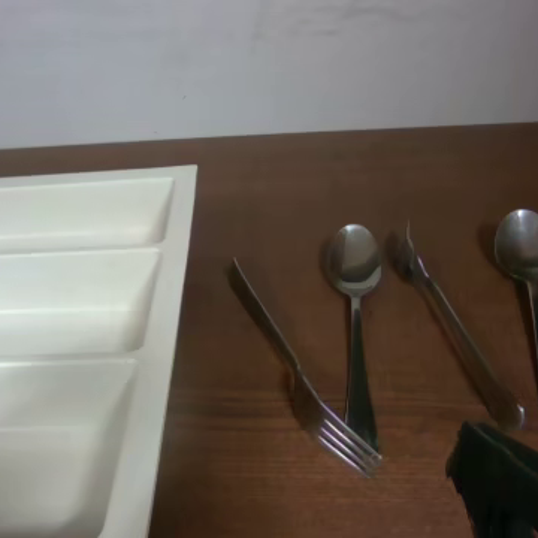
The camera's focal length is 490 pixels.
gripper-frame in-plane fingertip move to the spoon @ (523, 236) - right: 0.23 m, then down: 0.06 m
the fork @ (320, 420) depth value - 0.28 m
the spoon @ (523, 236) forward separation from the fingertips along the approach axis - 0.27 m
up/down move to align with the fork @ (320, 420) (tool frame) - down: 0.12 m
